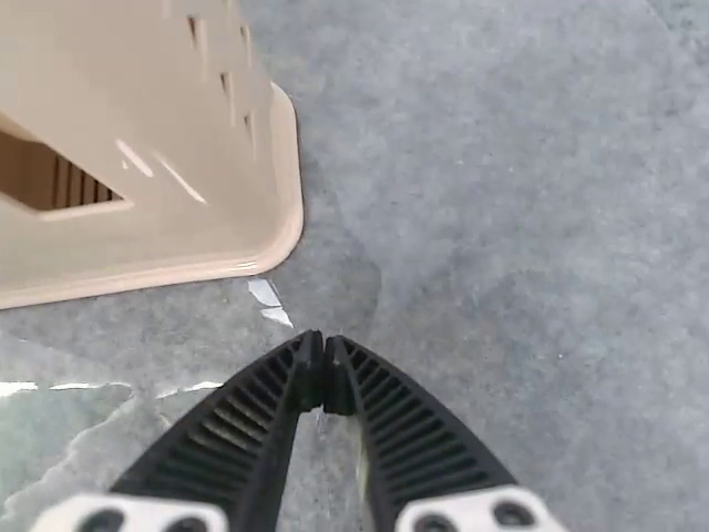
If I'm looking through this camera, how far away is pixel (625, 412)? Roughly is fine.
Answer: 6in
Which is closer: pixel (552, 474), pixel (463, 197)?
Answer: pixel (552, 474)
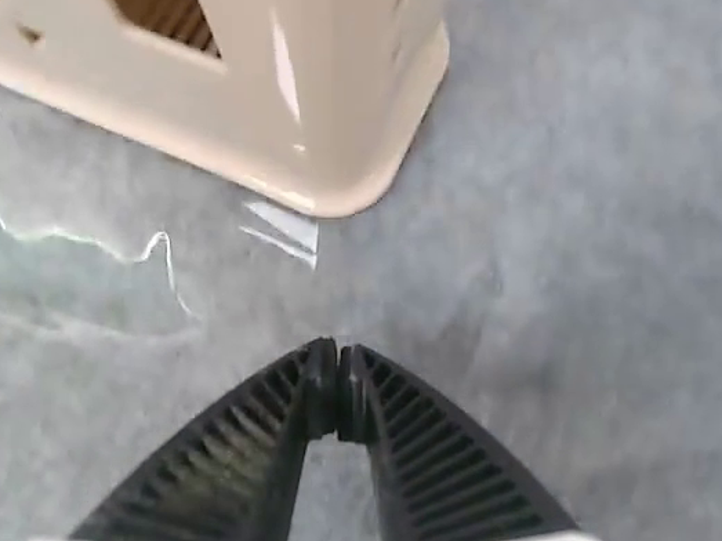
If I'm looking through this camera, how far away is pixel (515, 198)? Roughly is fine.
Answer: 7in
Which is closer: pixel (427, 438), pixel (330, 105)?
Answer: pixel (427, 438)
